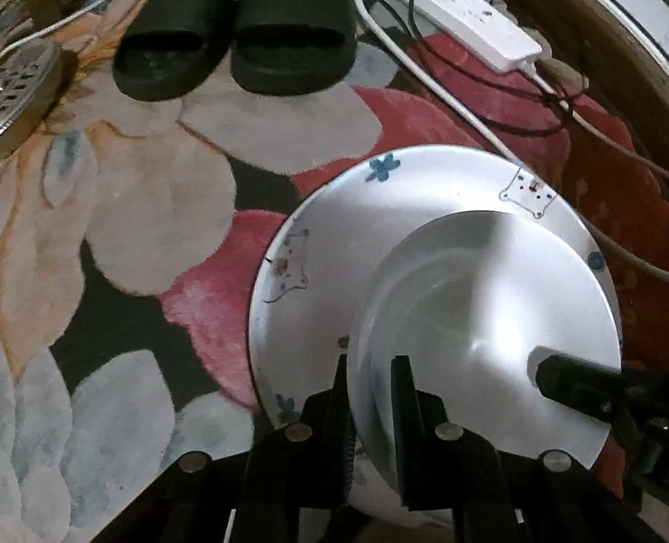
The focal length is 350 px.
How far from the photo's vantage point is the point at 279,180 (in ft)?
0.695

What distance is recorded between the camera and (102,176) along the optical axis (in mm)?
199

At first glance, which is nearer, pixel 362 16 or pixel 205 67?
pixel 205 67

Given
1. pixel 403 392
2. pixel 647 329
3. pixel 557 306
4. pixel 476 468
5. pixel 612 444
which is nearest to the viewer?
pixel 476 468

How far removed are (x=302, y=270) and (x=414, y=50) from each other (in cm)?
24.8

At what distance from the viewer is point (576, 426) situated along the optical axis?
10.2cm

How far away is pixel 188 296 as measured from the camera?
0.607 feet

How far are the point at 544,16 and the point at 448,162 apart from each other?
410mm

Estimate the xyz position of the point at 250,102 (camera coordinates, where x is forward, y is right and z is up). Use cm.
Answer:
(22.8, -6.4, 12.2)

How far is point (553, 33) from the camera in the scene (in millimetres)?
328

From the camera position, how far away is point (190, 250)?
193 mm

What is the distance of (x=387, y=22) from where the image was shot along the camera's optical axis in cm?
27.8

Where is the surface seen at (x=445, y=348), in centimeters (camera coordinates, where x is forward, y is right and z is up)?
(14.1, 4.7, -3.3)

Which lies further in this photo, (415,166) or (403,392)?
(415,166)

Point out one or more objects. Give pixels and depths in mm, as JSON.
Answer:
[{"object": "rug", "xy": [98, 218], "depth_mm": 191}]

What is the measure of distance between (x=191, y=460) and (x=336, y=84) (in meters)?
0.257

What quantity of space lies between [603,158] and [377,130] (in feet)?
0.808

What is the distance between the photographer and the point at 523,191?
168mm
